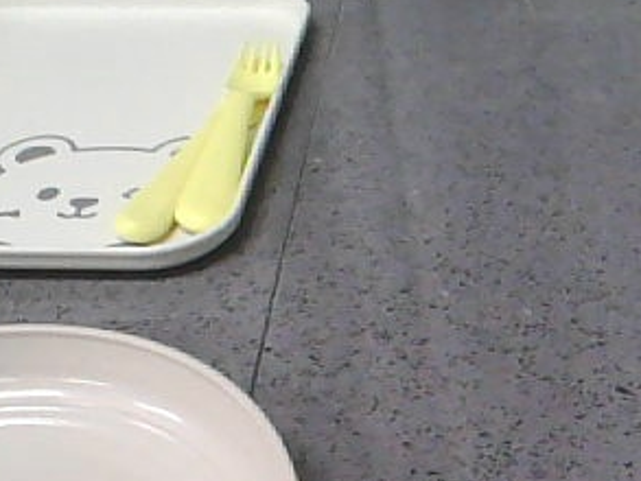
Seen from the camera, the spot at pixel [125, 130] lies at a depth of 52.4 centimeters.
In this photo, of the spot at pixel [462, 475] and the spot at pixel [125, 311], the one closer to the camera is the spot at pixel [462, 475].
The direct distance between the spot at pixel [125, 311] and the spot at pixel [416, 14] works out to 30.0 centimeters.
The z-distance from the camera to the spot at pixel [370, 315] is 39.4 centimeters.
